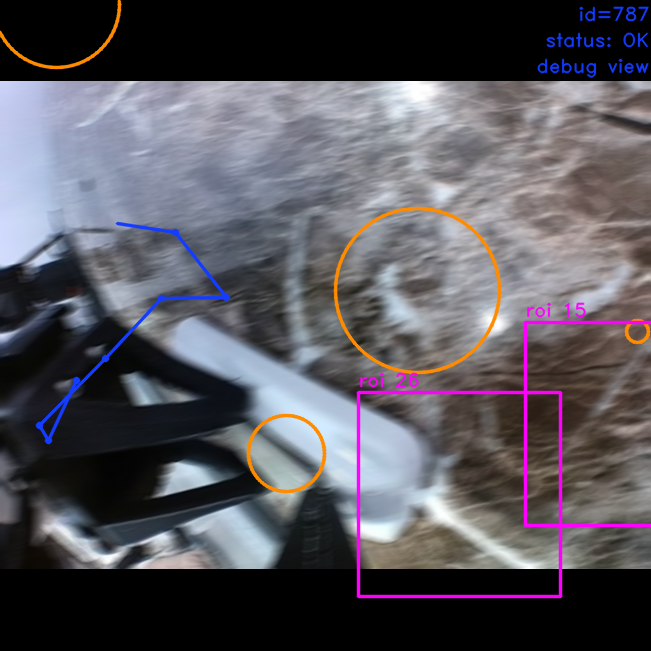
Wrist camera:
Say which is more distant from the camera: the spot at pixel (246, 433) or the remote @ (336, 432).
spot at pixel (246, 433)
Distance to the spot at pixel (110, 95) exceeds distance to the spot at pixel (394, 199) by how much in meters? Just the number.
0.093
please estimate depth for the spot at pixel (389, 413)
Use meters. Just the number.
0.101
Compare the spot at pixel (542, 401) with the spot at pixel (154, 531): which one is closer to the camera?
spot at pixel (542, 401)
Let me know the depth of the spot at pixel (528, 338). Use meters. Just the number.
0.064
